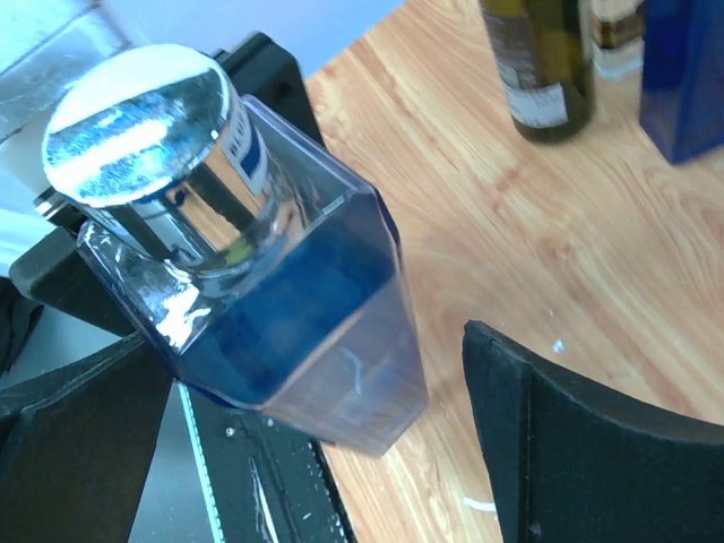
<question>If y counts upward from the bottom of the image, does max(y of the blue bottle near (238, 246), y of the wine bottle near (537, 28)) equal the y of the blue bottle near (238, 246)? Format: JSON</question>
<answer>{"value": "no"}</answer>
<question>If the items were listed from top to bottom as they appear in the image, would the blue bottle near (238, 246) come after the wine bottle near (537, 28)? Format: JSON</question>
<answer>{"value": "yes"}</answer>
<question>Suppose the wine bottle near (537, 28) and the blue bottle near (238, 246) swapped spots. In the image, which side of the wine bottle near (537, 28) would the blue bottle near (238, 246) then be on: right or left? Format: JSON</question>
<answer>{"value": "right"}</answer>
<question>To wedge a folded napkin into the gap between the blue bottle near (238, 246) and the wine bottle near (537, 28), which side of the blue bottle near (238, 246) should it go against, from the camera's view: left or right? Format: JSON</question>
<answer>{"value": "right"}</answer>
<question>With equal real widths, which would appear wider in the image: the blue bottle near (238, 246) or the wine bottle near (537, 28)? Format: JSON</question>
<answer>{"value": "the blue bottle"}</answer>
